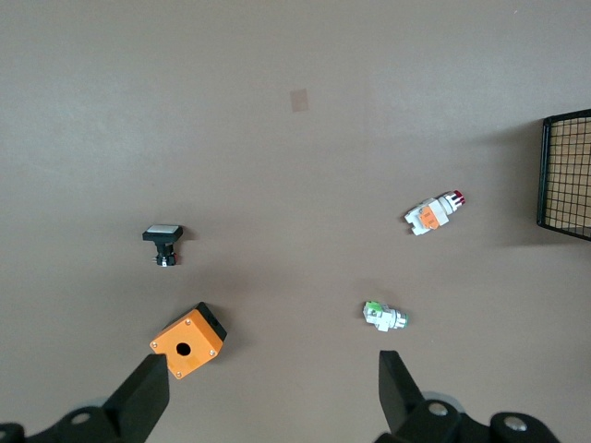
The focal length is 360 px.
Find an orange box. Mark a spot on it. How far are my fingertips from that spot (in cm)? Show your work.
Where the fingertips would meet: pixel (276, 360), depth ~ 16.4 cm
Orange box: pixel (191, 341), depth ~ 51.4 cm
Ahead = object depth - fingertip depth = 51.4 - 16.4 = 35.0 cm
Right of the fingertips ~ -14.4 cm
Down from the fingertips ~ 10.4 cm
Distance = sqrt(ahead**2 + right**2 + down**2) = sqrt(35.0**2 + (-14.4)**2 + 10.4**2) = 39.2 cm
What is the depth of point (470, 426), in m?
0.10
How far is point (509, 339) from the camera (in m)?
0.57
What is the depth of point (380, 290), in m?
0.56
